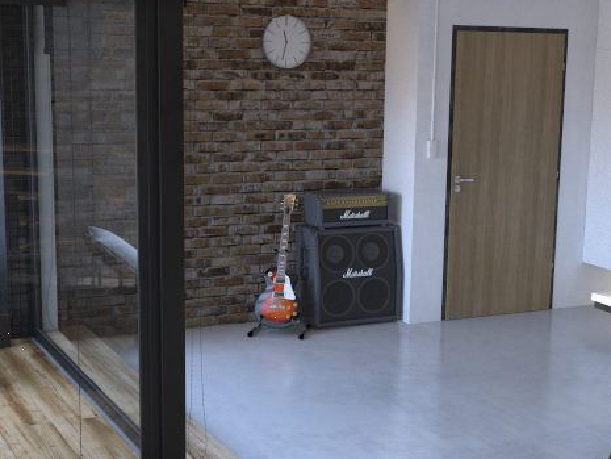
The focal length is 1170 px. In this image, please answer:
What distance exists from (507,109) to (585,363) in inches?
80.9

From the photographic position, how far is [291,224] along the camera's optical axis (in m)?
8.39

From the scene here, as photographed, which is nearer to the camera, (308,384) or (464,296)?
(308,384)

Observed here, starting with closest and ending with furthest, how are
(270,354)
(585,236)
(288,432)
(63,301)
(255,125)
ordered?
(63,301), (288,432), (270,354), (255,125), (585,236)

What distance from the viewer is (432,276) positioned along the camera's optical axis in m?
8.43

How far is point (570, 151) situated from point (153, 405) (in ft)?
16.1

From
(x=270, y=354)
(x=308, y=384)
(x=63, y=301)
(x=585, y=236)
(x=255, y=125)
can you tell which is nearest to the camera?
(x=63, y=301)

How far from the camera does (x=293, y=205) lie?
27.1 feet

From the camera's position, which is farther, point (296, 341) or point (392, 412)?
point (296, 341)

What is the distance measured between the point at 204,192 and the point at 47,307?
11.1ft

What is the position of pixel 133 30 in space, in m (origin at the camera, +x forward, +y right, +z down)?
(4.63, -0.67, -0.77)

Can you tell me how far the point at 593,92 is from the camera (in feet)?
28.8

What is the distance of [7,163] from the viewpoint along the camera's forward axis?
4643 millimetres

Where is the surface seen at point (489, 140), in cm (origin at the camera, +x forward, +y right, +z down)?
(843, 134, -65)

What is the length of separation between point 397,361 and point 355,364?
292 mm

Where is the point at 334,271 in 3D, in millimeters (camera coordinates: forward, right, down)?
(8195, 205, 297)

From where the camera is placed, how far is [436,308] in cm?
848

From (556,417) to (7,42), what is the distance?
3.54 metres

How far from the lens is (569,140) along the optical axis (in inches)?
344

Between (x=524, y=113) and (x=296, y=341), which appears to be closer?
(x=296, y=341)

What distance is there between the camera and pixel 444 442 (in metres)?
5.93

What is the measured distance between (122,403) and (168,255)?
2.16 ft

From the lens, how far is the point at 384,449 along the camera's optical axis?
5.82 meters
